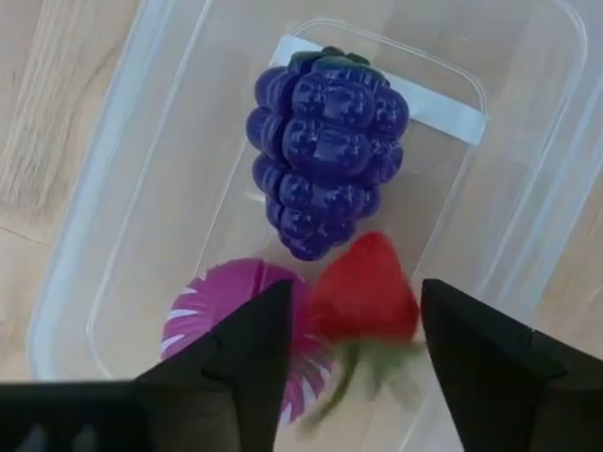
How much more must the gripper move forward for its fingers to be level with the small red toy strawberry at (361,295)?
0.6 cm.
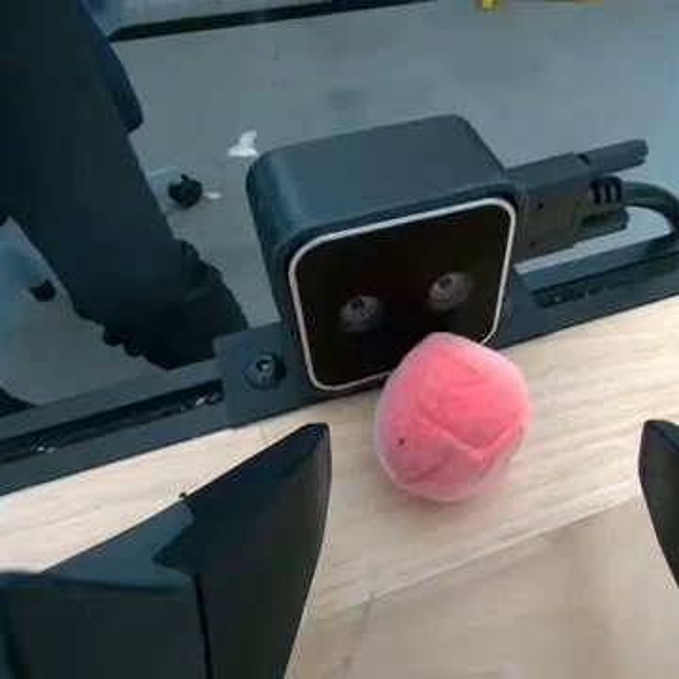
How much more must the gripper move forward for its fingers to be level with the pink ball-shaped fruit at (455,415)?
0.6 cm.
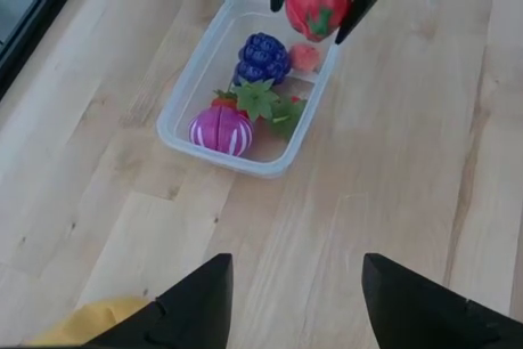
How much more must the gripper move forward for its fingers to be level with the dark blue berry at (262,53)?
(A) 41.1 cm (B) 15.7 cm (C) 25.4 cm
(C) 25.4 cm
